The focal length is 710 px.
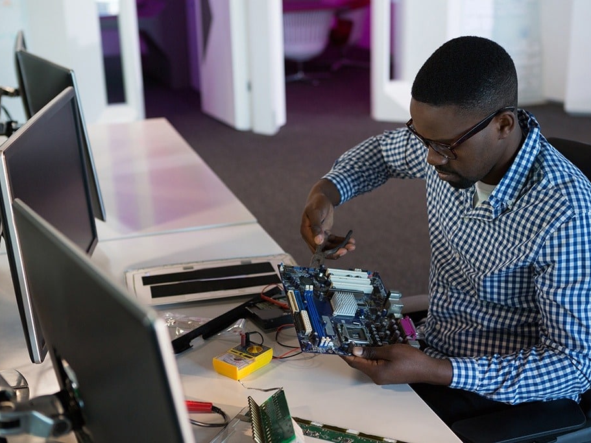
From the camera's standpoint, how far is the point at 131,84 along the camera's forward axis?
5762 mm

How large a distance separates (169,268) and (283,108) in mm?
4371

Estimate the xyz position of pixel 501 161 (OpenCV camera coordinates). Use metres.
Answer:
(0.40, -0.12, 1.39)

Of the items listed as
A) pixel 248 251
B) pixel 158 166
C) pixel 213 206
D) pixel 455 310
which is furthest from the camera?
pixel 158 166

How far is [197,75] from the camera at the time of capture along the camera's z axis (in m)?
7.61

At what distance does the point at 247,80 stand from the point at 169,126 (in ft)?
8.60

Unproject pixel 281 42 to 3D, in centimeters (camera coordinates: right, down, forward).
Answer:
(-11, -143, 567)

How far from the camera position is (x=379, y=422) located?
118 cm

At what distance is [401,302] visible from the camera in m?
1.55

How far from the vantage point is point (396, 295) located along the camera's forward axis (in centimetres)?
140

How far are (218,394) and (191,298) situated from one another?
394mm

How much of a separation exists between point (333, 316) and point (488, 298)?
0.35 m

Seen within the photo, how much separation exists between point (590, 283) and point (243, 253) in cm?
93

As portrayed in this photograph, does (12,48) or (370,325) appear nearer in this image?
(370,325)

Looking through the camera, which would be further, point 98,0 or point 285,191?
point 98,0

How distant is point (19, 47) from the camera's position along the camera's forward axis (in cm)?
235

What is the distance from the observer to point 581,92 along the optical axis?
20.0 feet

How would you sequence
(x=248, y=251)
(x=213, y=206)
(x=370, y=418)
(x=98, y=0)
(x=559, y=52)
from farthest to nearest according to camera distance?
1. (x=559, y=52)
2. (x=98, y=0)
3. (x=213, y=206)
4. (x=248, y=251)
5. (x=370, y=418)

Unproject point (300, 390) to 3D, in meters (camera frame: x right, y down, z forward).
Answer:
(0.01, 0.30, 1.27)

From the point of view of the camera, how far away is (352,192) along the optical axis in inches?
75.6

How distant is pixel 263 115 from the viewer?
230 inches

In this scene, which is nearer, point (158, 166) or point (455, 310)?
point (455, 310)

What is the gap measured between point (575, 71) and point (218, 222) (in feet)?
16.0
